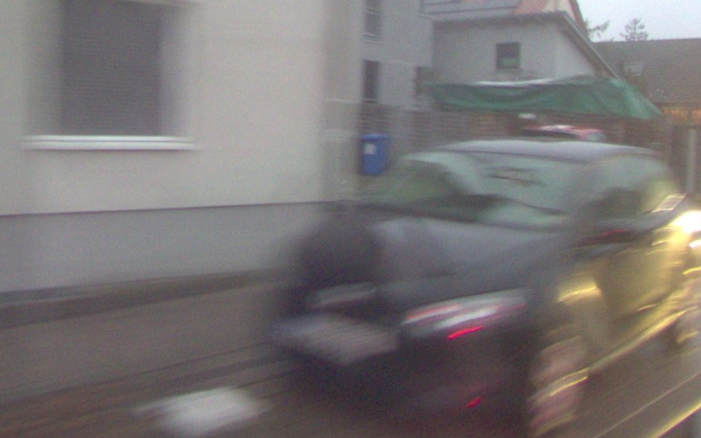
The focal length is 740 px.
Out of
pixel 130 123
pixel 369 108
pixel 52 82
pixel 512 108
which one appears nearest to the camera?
pixel 52 82

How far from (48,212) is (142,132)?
3.74 ft

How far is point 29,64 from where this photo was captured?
5711 millimetres

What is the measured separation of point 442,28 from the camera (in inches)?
1186

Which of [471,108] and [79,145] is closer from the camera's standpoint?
[79,145]

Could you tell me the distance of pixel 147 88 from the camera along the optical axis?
658 centimetres

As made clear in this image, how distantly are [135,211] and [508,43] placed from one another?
24.4 metres

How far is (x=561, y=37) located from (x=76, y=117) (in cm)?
2413

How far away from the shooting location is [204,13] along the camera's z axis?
6.77 m

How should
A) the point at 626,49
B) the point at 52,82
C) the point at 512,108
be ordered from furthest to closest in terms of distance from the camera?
the point at 626,49 → the point at 512,108 → the point at 52,82

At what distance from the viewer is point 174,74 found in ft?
22.2

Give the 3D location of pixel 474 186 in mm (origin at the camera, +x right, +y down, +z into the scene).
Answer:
(955, -258, 6167)

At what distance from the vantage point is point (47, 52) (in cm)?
593

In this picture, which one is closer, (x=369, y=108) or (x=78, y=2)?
(x=78, y=2)

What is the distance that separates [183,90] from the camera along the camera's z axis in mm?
6822

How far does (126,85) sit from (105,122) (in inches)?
15.3

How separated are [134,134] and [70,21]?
3.76ft

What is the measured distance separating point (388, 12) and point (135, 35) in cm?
1986

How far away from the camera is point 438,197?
6000 millimetres

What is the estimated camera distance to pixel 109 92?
20.9ft

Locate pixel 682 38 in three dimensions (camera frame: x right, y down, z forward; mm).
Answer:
(22822, -12387, 56389)

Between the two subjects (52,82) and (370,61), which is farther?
(370,61)

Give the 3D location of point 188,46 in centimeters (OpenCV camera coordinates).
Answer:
(-152, -157, 675)
